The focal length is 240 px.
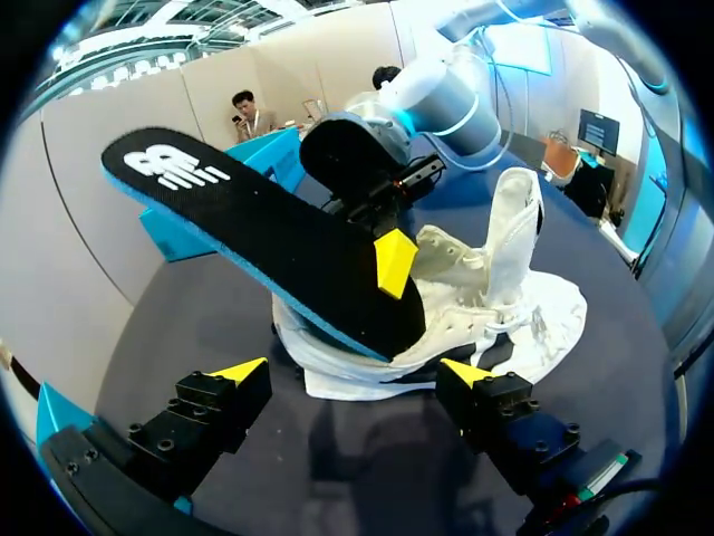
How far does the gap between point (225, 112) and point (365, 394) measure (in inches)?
103.20

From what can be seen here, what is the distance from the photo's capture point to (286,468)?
0.482 feet

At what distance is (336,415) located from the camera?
180mm

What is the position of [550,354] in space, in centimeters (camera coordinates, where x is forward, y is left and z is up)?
(12.5, -14.8, -6.1)

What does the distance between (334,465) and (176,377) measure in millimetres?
230

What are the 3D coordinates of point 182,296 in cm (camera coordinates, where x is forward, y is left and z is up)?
(33.8, 30.7, -4.0)

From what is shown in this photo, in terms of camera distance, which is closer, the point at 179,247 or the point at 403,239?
the point at 403,239

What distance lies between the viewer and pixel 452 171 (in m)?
0.483

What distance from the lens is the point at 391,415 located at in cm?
17.3

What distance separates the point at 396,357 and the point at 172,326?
357mm

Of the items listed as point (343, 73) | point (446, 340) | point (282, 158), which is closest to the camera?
point (446, 340)

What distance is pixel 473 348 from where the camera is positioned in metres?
0.136

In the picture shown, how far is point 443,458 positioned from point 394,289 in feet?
0.476

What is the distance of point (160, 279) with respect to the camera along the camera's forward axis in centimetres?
39.6

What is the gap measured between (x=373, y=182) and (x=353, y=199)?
0.025 meters

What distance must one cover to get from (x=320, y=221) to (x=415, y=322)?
9.0cm

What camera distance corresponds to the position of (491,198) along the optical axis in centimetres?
38.1

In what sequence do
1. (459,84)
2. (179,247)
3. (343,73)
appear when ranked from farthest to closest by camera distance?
(343,73) → (179,247) → (459,84)

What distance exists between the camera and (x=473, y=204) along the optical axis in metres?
0.371

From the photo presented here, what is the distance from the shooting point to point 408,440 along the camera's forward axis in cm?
15.4

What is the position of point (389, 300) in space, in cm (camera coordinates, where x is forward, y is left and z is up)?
(14.4, -2.2, -1.7)

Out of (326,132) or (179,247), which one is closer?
(326,132)

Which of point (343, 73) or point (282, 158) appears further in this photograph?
point (343, 73)
